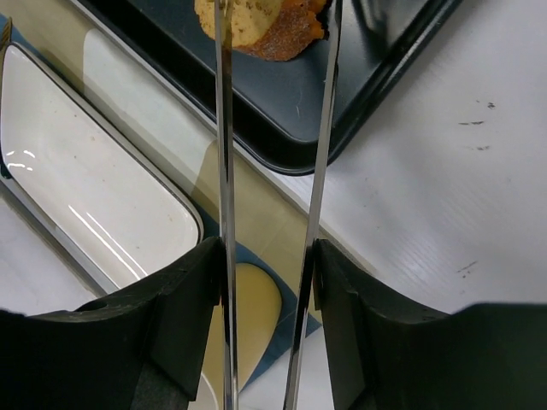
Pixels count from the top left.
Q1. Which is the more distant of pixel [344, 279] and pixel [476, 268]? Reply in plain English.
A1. That's pixel [476, 268].

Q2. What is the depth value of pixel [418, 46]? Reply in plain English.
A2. Around 0.15 m.

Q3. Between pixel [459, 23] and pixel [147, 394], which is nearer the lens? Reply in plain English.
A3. That's pixel [147, 394].

